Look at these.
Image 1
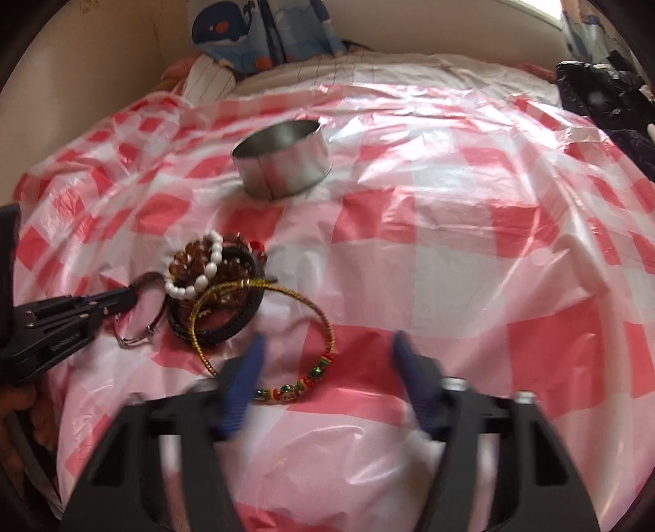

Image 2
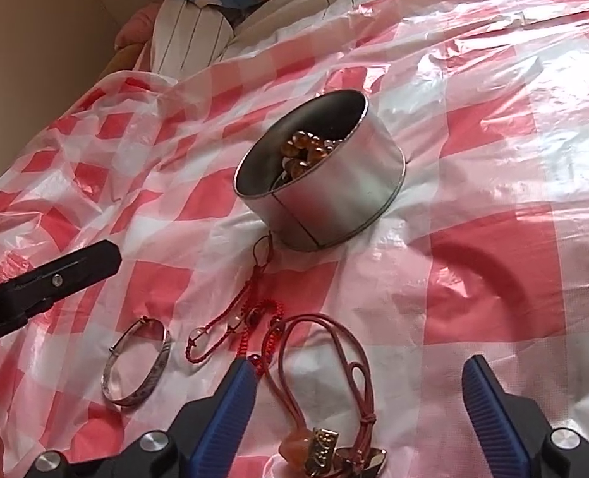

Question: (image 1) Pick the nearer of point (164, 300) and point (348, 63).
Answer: point (164, 300)

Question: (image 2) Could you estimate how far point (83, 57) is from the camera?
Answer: 98.7 centimeters

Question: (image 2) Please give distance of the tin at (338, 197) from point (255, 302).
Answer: 7.5 centimeters

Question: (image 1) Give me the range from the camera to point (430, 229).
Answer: 15.9 centimeters

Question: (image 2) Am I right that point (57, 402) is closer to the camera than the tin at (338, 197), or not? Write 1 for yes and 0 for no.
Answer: 0

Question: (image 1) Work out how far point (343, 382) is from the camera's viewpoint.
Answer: 11.9 centimeters

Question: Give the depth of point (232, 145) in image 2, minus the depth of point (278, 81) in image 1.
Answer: -21.9 centimeters

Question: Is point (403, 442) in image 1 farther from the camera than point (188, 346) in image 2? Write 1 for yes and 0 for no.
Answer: 0

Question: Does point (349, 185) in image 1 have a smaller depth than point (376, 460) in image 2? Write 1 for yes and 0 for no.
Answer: 0

